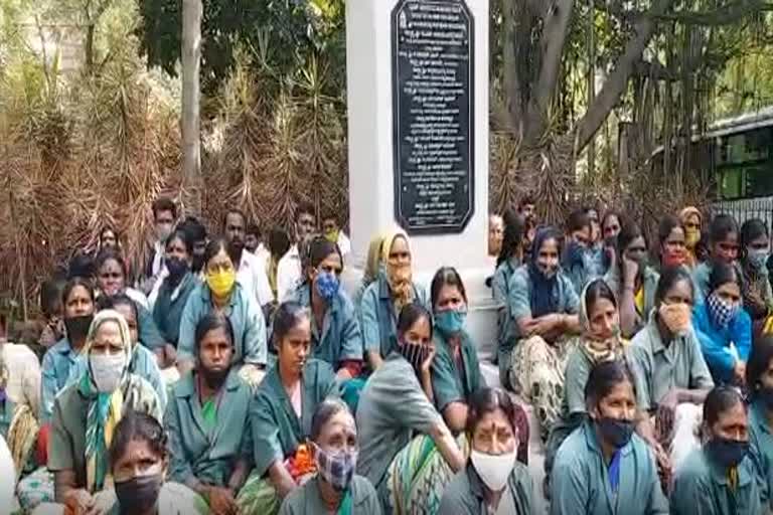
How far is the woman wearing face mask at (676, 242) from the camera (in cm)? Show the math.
Edges: (671, 215), (675, 265)
True span ≈ 31.4 cm
Apparent span = √((675 - 671)² + (265 - 215)²) = 50 px
Focal length ≈ 1050 px
Distance from the camera = focal length · true span / apparent span = 1050 · 31.4 / 50 = 659.4 cm
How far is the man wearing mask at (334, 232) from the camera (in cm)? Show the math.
Edges: (324, 216), (348, 256)
True span ≈ 37.5 cm
Apparent span = √((348 - 324)² + (256 - 216)²) = 47 px
Distance from the camera = focal length · true span / apparent span = 1050 · 37.5 / 47 = 837.8 cm
